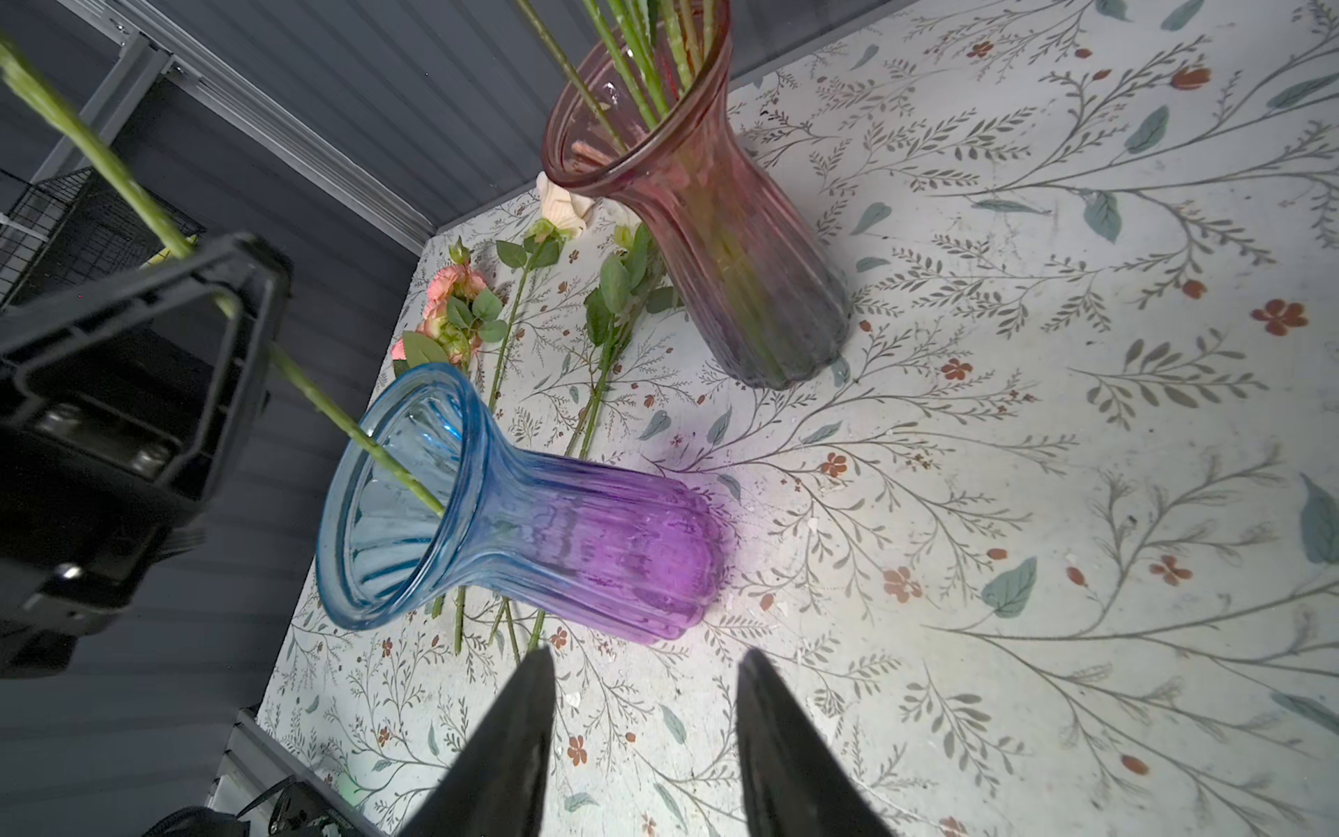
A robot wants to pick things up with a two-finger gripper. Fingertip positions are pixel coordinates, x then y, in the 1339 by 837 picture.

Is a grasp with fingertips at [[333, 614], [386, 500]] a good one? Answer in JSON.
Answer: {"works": false, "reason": "finger_hits_object"}

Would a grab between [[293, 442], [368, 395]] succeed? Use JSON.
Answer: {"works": false, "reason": "finger_hits_object"}

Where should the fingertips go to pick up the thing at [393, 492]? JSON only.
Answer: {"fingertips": [[301, 433], [387, 375]]}

